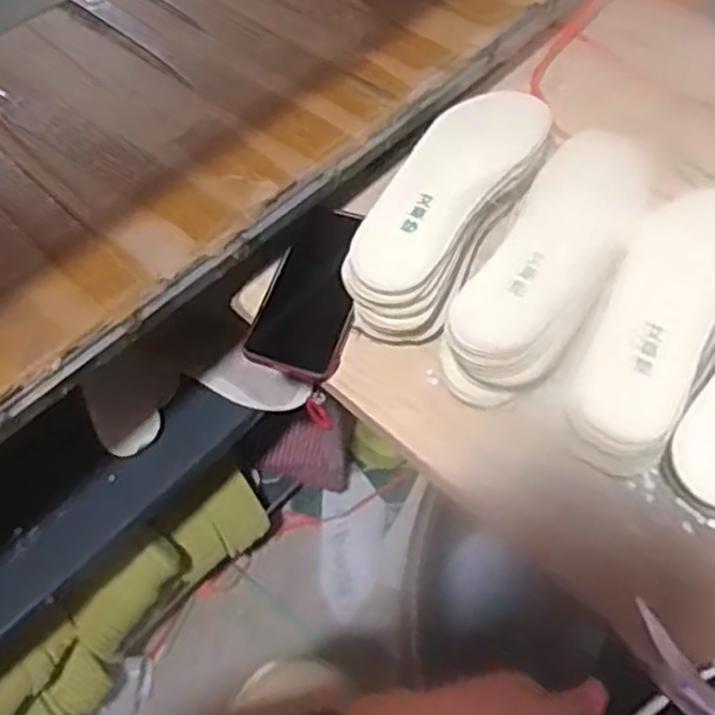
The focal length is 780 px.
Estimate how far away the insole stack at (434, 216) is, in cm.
63.8
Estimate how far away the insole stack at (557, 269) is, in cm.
61.7
